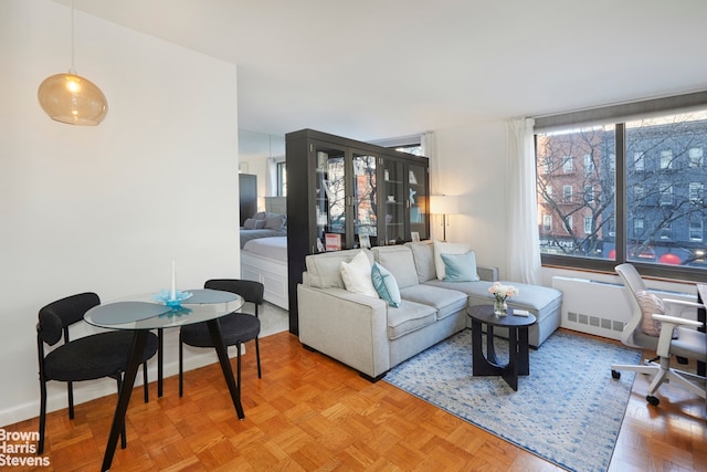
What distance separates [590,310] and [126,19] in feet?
16.1

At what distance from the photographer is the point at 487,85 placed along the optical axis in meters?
3.23

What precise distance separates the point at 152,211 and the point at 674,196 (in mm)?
5003

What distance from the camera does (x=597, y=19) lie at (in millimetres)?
2102

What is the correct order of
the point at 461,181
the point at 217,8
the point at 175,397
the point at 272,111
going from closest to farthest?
the point at 217,8 < the point at 175,397 < the point at 272,111 < the point at 461,181

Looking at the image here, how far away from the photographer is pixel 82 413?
2.18 m

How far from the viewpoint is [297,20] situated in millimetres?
2141

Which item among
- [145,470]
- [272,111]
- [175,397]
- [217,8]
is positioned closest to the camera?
[145,470]

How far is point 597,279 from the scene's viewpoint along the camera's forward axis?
3828 millimetres

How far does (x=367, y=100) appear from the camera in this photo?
3.70m

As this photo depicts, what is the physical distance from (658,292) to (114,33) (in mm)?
5294

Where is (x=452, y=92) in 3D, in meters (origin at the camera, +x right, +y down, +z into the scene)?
(1.03, -1.50, 3.45)

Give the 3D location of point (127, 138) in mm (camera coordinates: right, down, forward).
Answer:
(-1643, -707, 2395)

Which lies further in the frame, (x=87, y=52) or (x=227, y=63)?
(x=227, y=63)

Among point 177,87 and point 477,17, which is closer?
point 477,17

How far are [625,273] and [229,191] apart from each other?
3.41 meters

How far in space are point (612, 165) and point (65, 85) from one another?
4.96m

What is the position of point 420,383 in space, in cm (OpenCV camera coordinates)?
(53, 116, 261)

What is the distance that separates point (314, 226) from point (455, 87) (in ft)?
6.60

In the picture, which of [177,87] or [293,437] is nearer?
[293,437]

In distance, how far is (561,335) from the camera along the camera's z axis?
3627 millimetres

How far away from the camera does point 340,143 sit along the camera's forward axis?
12.3 ft

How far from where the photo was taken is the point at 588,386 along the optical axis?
2.55 metres
